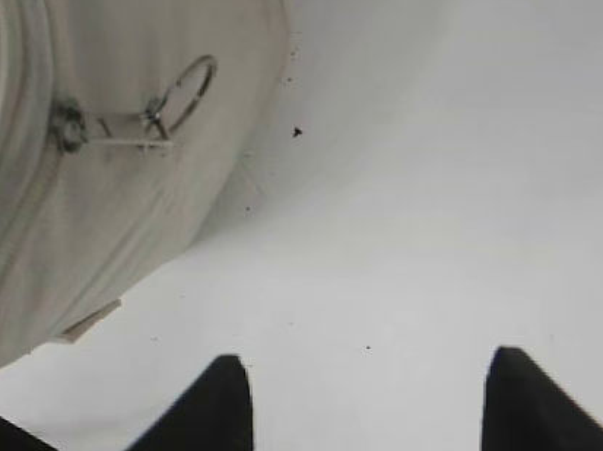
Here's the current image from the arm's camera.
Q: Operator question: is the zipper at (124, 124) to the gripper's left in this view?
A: Yep.
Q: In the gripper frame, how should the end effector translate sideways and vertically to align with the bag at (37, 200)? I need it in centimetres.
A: Move 6.9 centimetres to the left and 2.2 centimetres up.
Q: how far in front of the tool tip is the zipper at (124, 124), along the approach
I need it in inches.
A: Still 2.9 inches.
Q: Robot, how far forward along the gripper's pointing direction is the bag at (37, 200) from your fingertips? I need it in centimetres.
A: I'd say 4.6 centimetres.
